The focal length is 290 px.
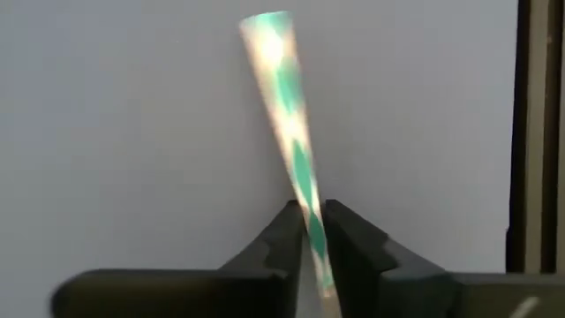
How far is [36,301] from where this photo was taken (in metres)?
0.097

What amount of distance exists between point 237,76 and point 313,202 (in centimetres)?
4.7

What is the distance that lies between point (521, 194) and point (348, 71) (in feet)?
0.239

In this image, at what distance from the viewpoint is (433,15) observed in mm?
92

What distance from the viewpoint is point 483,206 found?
9.7cm

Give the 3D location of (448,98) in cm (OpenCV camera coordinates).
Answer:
(5.4, -2.1, 9.4)

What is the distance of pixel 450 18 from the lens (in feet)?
0.302

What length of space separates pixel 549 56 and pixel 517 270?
0.240 ft

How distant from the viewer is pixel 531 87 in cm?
9.4

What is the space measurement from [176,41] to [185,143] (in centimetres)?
3.3

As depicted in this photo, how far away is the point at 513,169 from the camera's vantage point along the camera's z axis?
0.096 m

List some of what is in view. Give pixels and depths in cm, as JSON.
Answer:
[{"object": "slim shiny silver spoon", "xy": [287, 106], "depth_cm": 8.3}]

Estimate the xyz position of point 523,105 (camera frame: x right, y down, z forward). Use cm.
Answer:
(7.9, -1.9, 9.4)

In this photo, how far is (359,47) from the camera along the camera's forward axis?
9.2 cm

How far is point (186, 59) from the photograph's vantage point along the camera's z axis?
9.2 centimetres
